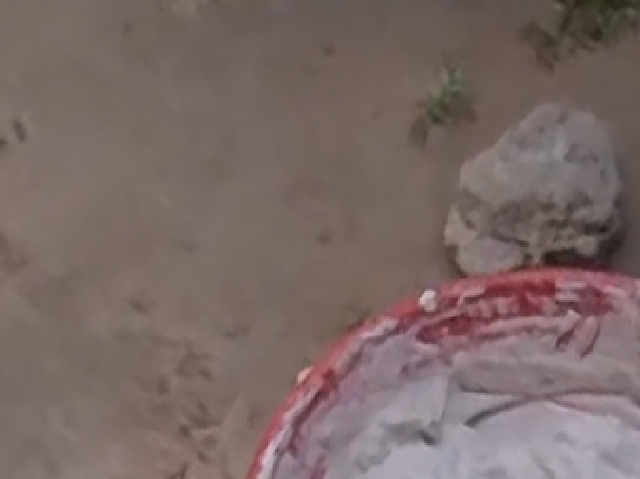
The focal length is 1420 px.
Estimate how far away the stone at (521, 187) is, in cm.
79.8
